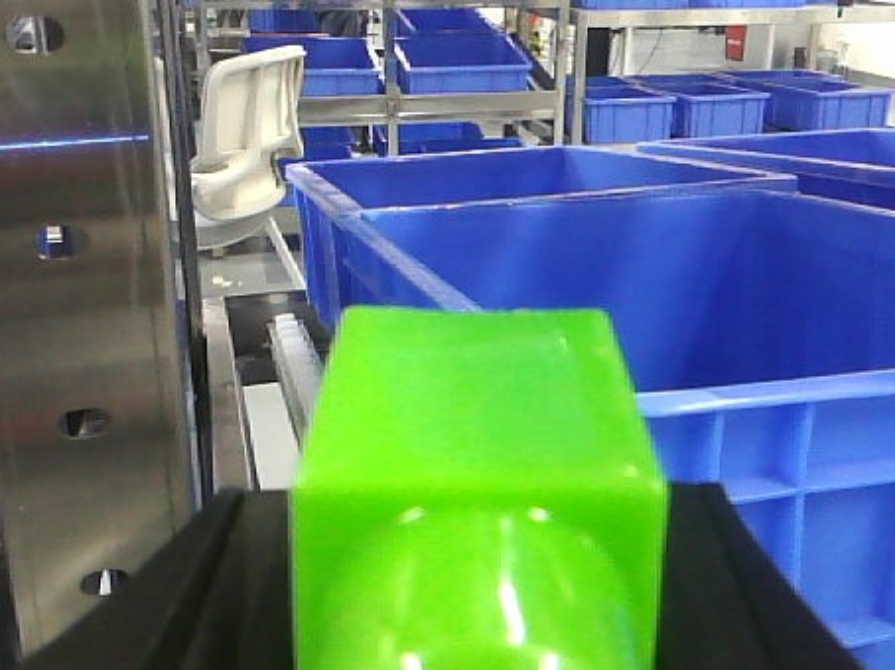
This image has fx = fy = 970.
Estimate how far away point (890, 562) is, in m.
0.290
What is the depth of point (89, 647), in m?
0.082
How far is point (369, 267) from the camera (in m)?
0.433
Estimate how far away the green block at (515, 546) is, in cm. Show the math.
Actual span ≈ 3.3 cm
Opposite edges: (292, 546), (663, 546)
Span in the image = 663 - 292 = 371 px
Distance = focal length × actual span / span in the image = 970 × 3.3 / 371 = 8.6 cm
